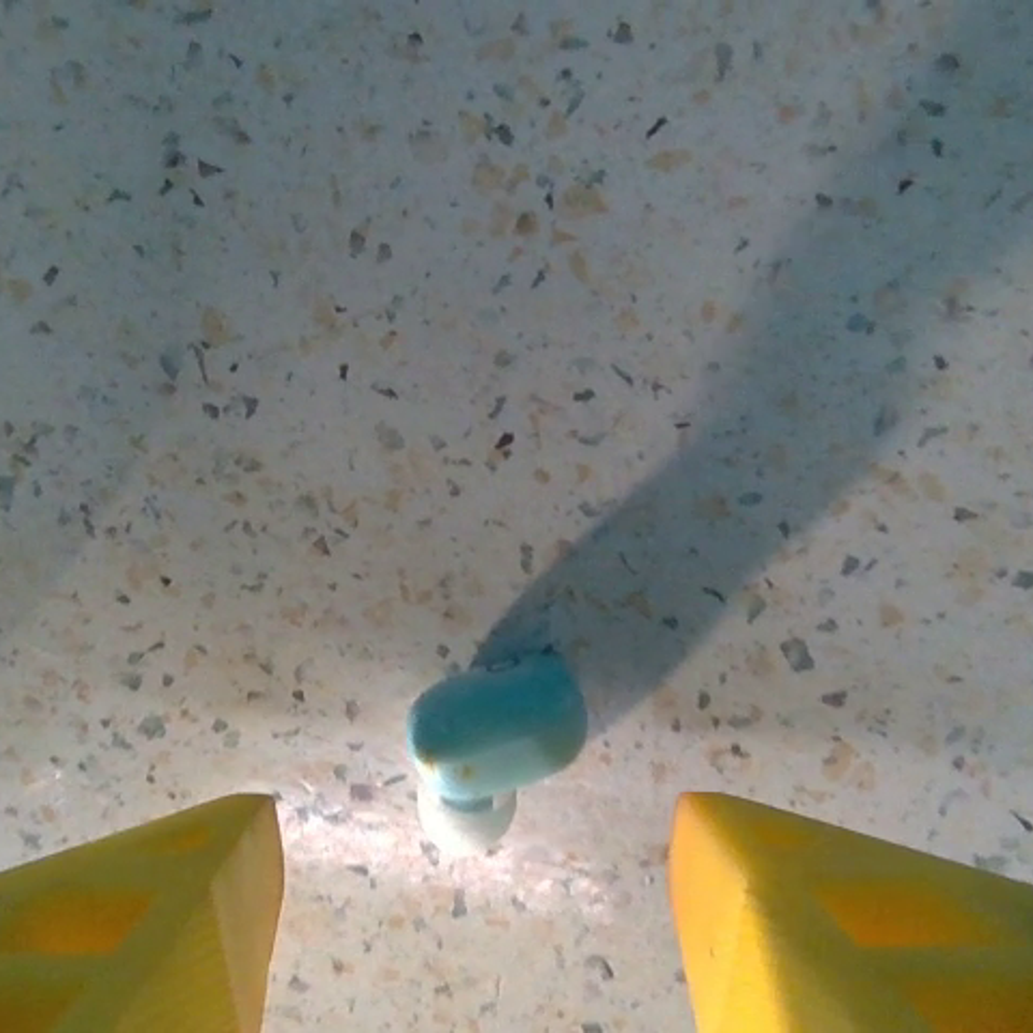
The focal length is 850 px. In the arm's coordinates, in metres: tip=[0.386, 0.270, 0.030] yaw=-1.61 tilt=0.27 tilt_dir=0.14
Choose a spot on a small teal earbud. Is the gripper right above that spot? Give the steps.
Small teal earbud: pixel (493, 730)
Spot straight below the gripper: (475, 814)
Gap right in the picture: about 0.002 m
Gap up in the picture: about 0.011 m
Picture right, in the arm's axes = (cos(yaw), sin(yaw)) = (cos(-1.61), sin(-1.61)) = (-0.039, -0.999)
Picture up, in the arm's axes = (-sin(yaw), cos(yaw)) = (0.999, -0.039)
Move = gap right * picture right + gap up * picture up = 0.002 * (-0.039, -0.999) + 0.011 * (0.999, -0.039) = (0.011, -0.002) m
Goal = tip + move = (0.386, 0.270) + (0.011, -0.002) = (0.397, 0.268) m
Distance to move = sqrt(0.011^2 + (-0.002)^2) = 0.011 m
Lined up (within 0.02 m)? 0.011 < 0.02, so yes
